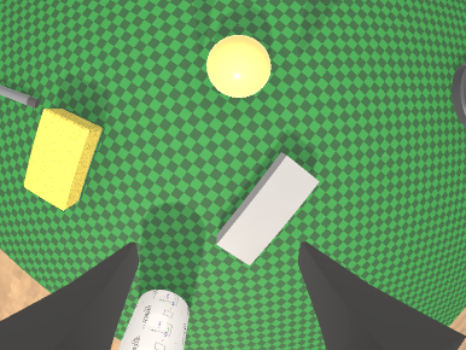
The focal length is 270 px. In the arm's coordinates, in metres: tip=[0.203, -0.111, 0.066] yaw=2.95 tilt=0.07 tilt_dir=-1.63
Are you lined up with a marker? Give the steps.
Marker: pixel (9, 93)
Going straight down, the gripper lands at: (219, 187)
Offset right in the picture ≈ -0.248 m
Offset up in the picture ≈ 0.115 m
Picture right, in the arm's axes = (cos(yaw), sin(yaw)) = (cos(2.95), sin(2.95)) = (-0.982, 0.190)
Picture up, in the arm's axes = (-sin(yaw), cos(yaw)) = (-0.190, -0.982)
Move = offset right · picture right + offset up · picture up = -0.248 · (-0.982, 0.190) + 0.115 · (-0.190, -0.982) = (0.222, -0.160) m
Target = tip + move = (0.203, -0.111) + (0.222, -0.160) = (0.425, -0.271) m
Distance to move = √(0.222² + (-0.160)²) = 0.274 m
Lined up (within 0.02 m)? 0.274 ≥ 0.02, so no
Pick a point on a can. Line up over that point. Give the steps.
Can: pixel (152, 346)
Going straight down, the gripper lands at: (219, 187)
Offset right in the picture ≈ -0.061 m
Offset up in the picture ≈ -0.127 m
Picture right, in the arm's axes = (cos(yaw), sin(yaw)) = (cos(2.95), sin(2.95)) = (-0.982, 0.190)
Picture up, in the arm's axes = (-sin(yaw), cos(yaw)) = (-0.190, -0.982)
Move = offset right · picture right + offset up · picture up = -0.061 · (-0.982, 0.190) + (-0.127) · (-0.190, -0.982) = (0.084, 0.113) m
Target = tip + move = (0.203, -0.111) + (0.084, 0.113) = (0.287, 0.002) m
Distance to move = √(0.084² + 0.113²) = 0.141 m
Already lined up (within 0.02 m)? 0.141 ≥ 0.02, so no
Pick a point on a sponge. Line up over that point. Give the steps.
Sponge: pixel (62, 157)
Going straight down, the gripper lands at: (219, 187)
Offset right in the picture ≈ -0.151 m
Offset up in the picture ≈ 0.040 m
Picture right, in the arm's axes = (cos(yaw), sin(yaw)) = (cos(2.95), sin(2.95)) = (-0.982, 0.190)
Picture up, in the arm's axes = (-sin(yaw), cos(yaw)) = (-0.190, -0.982)
Move = offset right · picture right + offset up · picture up = -0.151 · (-0.982, 0.190) + 0.040 · (-0.190, -0.982) = (0.141, -0.068) m
Target = tip + move = (0.203, -0.111) + (0.141, -0.068) = (0.344, -0.179) m
Distance to move = √(0.141² + (-0.068)²) = 0.157 m
Already lined up (within 0.02 m)? 0.157 ≥ 0.02, so no
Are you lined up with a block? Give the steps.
Block: pixel (266, 209)
Going straight down, the gripper lands at: (219, 187)
Offset right in the picture ≈ 0.045 m
Offset up in the picture ≈ -0.016 m
Picture right, in the arm's axes = (cos(yaw), sin(yaw)) = (cos(2.95), sin(2.95)) = (-0.982, 0.190)
Picture up, in the arm's axes = (-sin(yaw), cos(yaw)) = (-0.190, -0.982)
Move = offset right · picture right + offset up · picture up = 0.045 · (-0.982, 0.190) + (-0.016) · (-0.190, -0.982) = (-0.041, 0.024) m
Target = tip + move = (0.203, -0.111) + (-0.041, 0.024) = (0.162, -0.087) m
Distance to move = √((-0.041)² + 0.024²) = 0.048 m
Lined up (within 0.02 m)? 0.048 ≥ 0.02, so no
